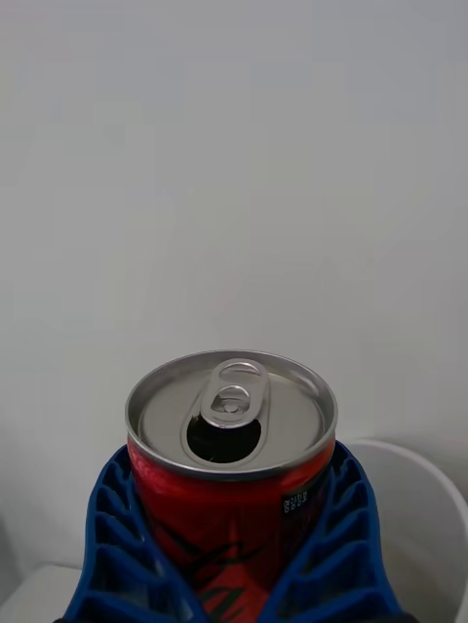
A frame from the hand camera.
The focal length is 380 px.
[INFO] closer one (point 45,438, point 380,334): point 380,334
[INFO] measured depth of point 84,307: 40cm
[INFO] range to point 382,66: 24cm
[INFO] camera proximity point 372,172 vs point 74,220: point 372,172
